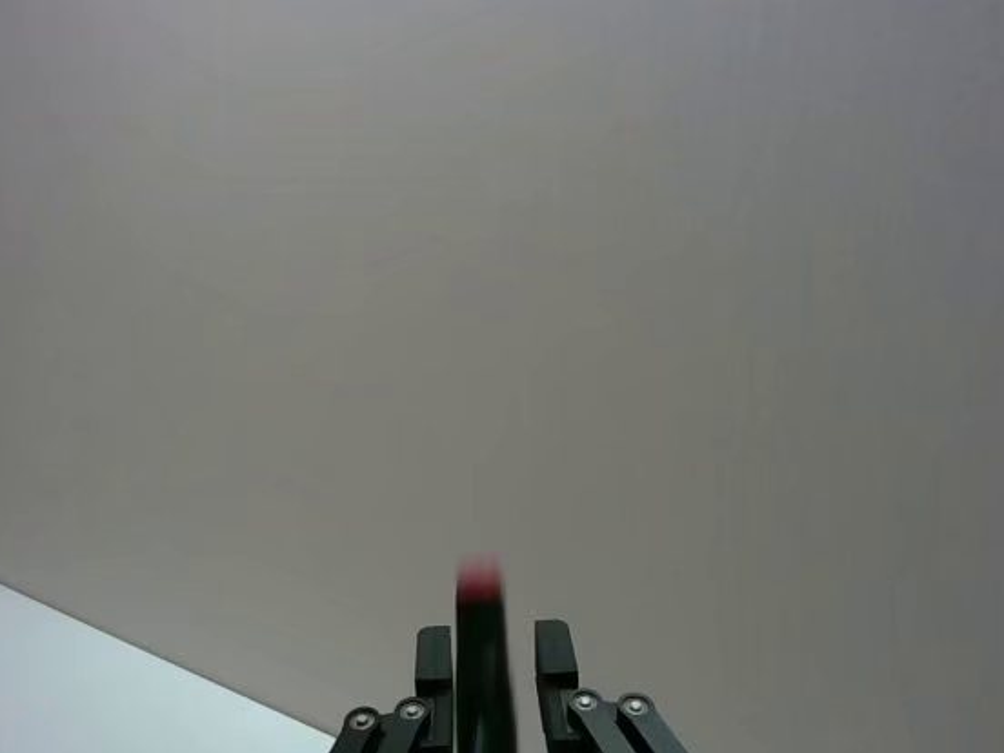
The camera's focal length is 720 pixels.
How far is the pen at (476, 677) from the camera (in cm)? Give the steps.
True size ~ 1.2 cm
Edges: (455, 678), (509, 676)
Size in pixels = sqrt((509 - 455)**2 + (678 - 676)**2) = 54 px
Depth = focal length * true size / size in pixels = 720 * 1.2 / 54 = 16.0 cm
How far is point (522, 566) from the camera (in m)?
0.413
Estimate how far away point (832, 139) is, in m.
0.309
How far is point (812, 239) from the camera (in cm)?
31.7
